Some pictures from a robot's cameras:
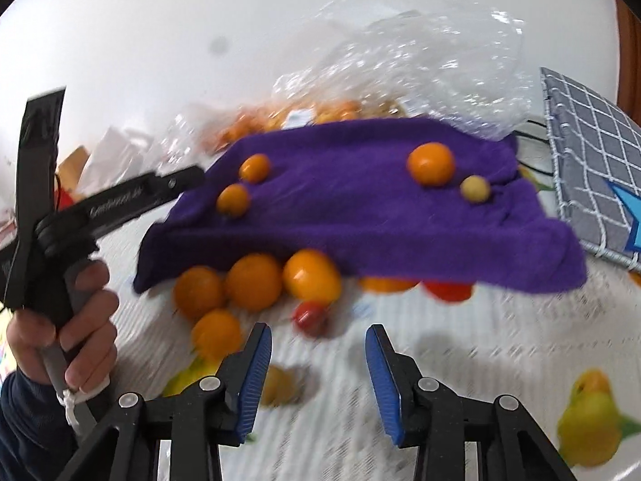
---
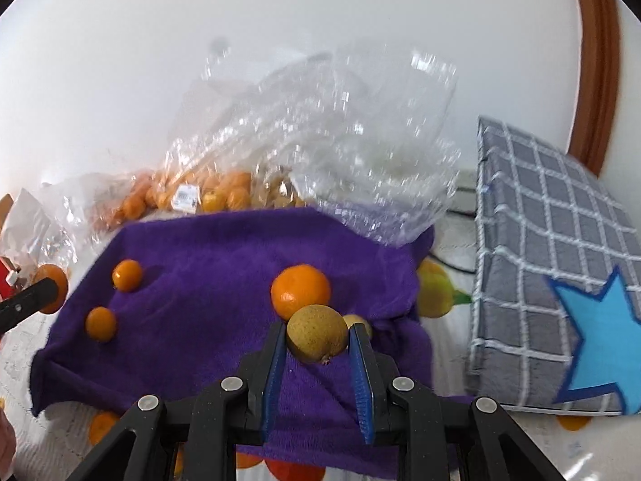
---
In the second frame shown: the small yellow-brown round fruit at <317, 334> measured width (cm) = 2.5
